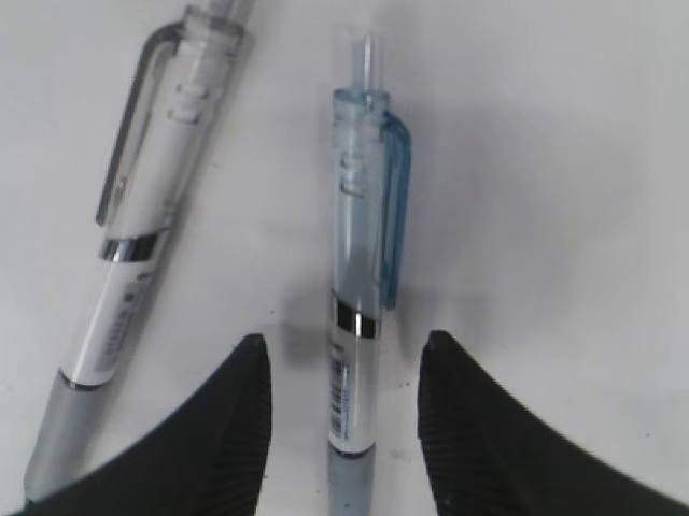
Q1. As the gripper's camera sees it, which way, up or down, to aim at the pen located at 371,142? Reply in plain English.
A1. Shift up.

Q2. Q: lateral offset of the pen located at 371,142 from the end effector's fingertips. In mm, please. Reply in plain English.
A2. 6 millimetres right, more or less.

